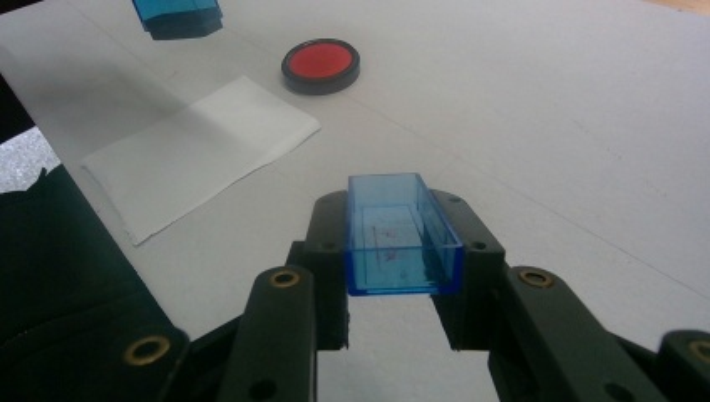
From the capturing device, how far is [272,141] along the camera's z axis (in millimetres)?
277

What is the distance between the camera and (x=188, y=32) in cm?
23.4

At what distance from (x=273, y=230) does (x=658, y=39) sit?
1.214ft

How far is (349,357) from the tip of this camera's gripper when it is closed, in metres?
0.10

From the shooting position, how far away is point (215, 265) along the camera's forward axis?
0.22m

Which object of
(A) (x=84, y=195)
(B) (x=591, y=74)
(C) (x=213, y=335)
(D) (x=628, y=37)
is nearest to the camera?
(C) (x=213, y=335)

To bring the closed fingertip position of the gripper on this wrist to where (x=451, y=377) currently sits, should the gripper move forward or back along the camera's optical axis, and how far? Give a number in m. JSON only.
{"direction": "forward", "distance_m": 0.058}

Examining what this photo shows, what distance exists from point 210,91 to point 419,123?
0.19 meters

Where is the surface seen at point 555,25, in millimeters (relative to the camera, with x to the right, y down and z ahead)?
(194, -169, 346)

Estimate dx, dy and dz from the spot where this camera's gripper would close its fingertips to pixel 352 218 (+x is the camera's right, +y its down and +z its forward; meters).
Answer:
(-0.009, -0.004, -0.016)

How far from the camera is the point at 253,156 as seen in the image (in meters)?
0.27

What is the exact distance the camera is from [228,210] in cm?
24.1

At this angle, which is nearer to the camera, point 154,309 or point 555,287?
point 555,287

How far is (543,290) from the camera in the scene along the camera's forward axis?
0.07 metres

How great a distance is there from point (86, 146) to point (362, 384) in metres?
0.28

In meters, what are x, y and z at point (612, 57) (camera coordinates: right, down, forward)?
(0.222, -0.123, 0.309)

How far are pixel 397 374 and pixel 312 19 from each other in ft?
1.18

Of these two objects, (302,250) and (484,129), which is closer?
(302,250)

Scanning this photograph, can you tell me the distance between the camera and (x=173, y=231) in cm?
23.4

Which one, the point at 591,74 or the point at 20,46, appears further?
the point at 20,46

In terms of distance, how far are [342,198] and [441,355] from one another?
0.11m

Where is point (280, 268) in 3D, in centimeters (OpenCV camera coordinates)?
(-1.5, 1.4, 7.5)

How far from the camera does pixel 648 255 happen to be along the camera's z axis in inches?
7.80

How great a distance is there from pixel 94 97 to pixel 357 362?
1.089 feet

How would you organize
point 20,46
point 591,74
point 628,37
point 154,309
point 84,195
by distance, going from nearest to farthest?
point 154,309, point 84,195, point 591,74, point 628,37, point 20,46

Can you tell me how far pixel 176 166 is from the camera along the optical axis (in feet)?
0.88

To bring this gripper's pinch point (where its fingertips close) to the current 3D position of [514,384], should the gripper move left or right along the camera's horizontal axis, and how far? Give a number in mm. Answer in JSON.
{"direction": "right", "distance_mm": 20}
